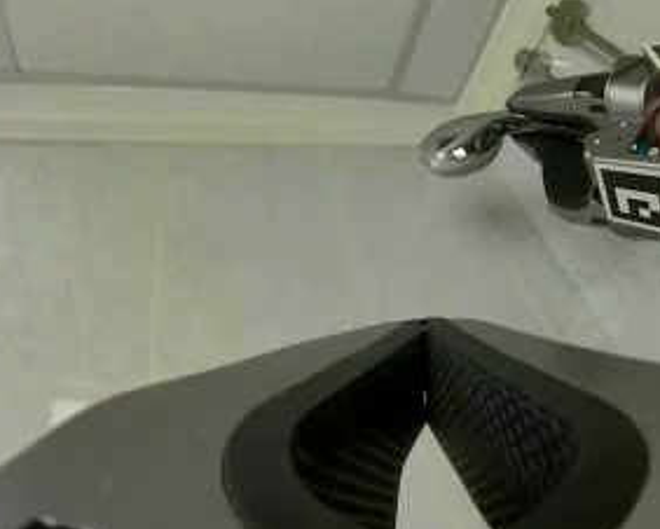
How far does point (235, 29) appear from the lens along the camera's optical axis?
0.417 metres

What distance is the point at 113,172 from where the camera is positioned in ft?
1.506

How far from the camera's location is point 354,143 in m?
0.571

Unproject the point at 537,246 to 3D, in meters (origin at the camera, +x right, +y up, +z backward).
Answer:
(0.333, 0.012, -0.521)

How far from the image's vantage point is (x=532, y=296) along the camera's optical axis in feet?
1.540

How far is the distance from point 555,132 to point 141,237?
0.458m

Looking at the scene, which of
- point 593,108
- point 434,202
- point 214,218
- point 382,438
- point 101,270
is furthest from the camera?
point 434,202

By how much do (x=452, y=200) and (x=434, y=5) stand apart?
320 millimetres

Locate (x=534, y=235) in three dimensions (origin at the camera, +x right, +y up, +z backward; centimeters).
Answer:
(34.0, 3.3, -53.6)

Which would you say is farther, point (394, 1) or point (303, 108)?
point (303, 108)

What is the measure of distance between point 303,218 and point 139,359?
251 millimetres

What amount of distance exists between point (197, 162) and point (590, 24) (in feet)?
2.033

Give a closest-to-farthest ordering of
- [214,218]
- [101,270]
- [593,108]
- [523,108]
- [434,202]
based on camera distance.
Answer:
[593,108], [523,108], [101,270], [214,218], [434,202]

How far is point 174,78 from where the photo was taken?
0.469 meters

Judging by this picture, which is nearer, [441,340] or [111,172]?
[441,340]

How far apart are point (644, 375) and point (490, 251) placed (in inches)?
18.48

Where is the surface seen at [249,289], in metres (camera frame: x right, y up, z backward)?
(-0.090, -0.029, -0.421)

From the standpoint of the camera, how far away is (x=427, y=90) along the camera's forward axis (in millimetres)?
567

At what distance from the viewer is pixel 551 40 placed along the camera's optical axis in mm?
411

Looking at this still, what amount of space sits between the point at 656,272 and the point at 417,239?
33.4 cm

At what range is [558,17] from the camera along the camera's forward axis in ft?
1.112

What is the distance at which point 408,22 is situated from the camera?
44.1cm
